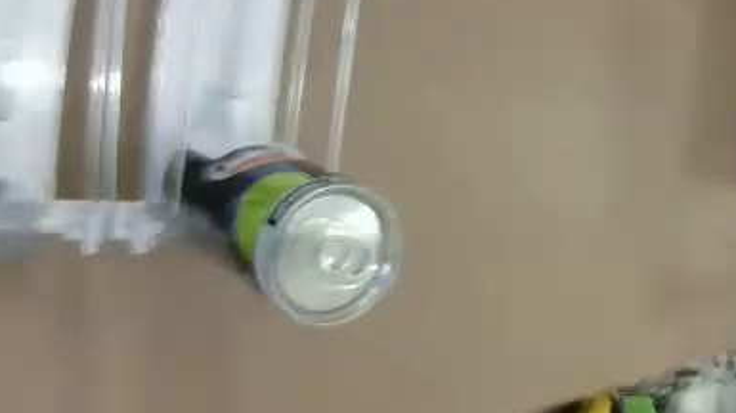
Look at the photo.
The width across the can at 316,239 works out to 4.8cm.
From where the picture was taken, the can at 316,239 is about 24.8cm away.
